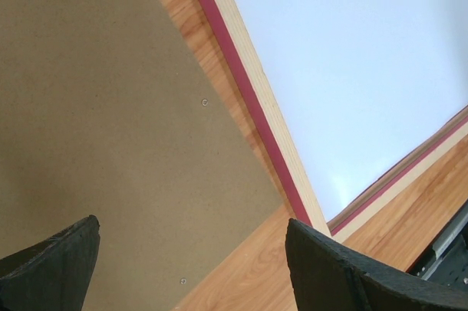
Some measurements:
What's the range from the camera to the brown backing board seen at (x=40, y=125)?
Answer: 21 centimeters
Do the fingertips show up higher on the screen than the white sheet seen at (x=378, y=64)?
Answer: no
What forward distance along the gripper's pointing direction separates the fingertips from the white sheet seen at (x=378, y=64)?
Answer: 21 centimeters
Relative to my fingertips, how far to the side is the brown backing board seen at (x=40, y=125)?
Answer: left by 10 centimeters
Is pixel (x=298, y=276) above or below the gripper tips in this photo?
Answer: below
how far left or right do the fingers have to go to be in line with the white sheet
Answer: right by 18 centimeters
